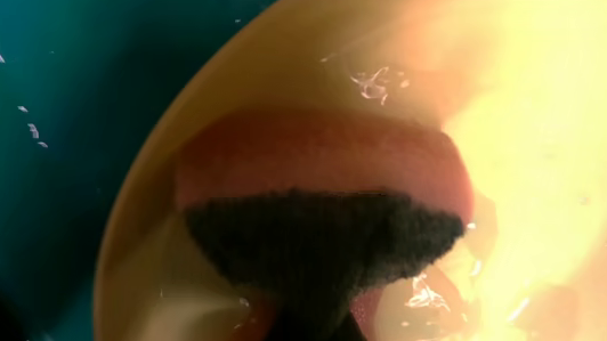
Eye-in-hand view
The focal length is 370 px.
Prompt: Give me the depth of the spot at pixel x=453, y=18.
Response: 7.8 centimeters

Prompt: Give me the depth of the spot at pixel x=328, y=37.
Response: 8.0 centimeters

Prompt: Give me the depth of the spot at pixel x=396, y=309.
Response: 10.2 centimeters

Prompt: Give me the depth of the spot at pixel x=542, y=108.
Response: 8.8 centimeters

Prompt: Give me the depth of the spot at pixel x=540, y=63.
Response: 8.5 centimeters

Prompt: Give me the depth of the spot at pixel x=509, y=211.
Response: 9.7 centimeters

